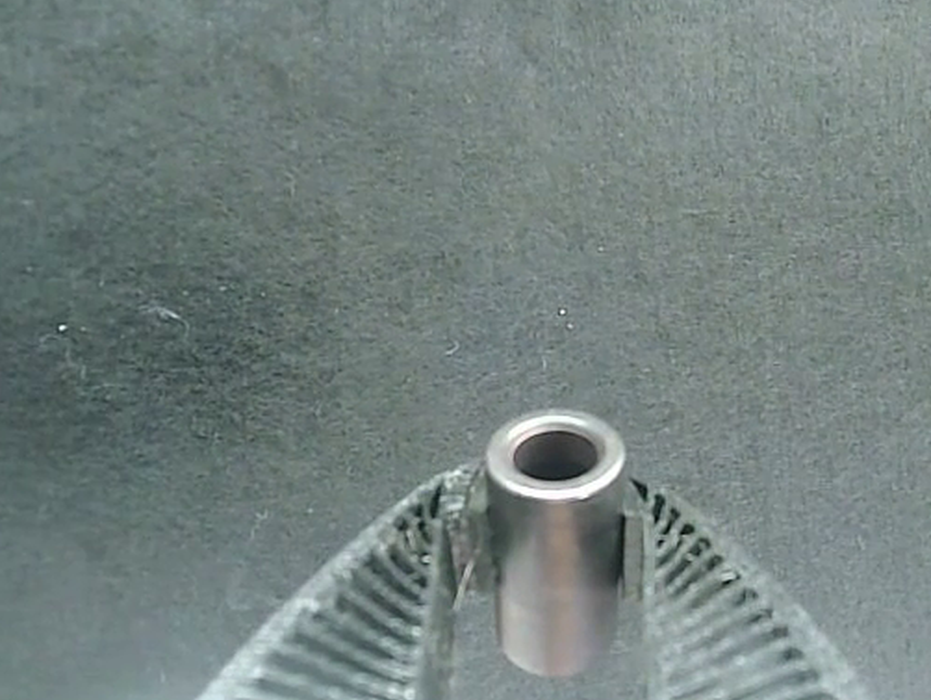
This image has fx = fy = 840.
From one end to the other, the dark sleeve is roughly 1.6 inches.
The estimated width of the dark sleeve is 0.8 inches.
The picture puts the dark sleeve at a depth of 4.7 inches.
